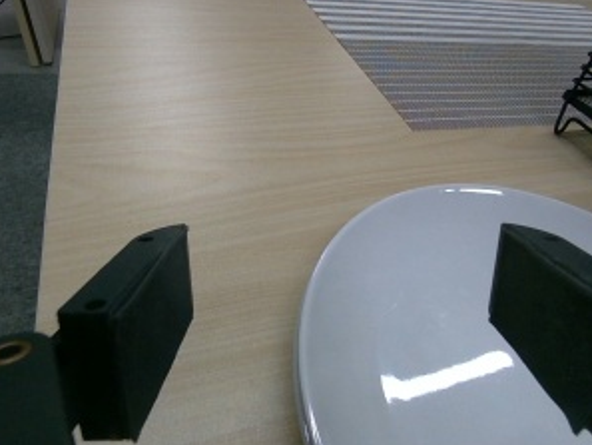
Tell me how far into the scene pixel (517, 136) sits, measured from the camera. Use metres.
Roughly 0.313 metres
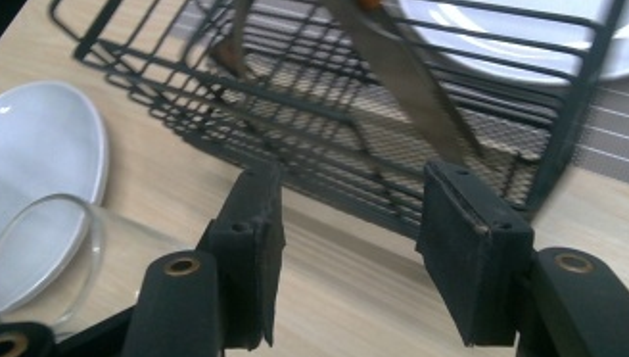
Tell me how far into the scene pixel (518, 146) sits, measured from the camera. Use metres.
Roughly 0.237 metres
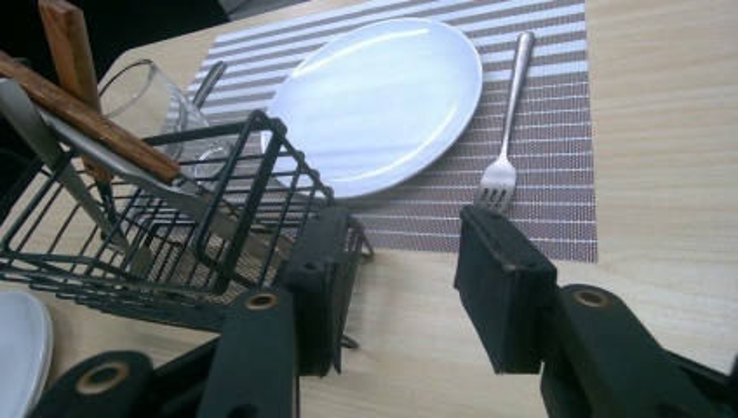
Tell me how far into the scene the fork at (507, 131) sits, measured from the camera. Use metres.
Roughly 0.273 metres
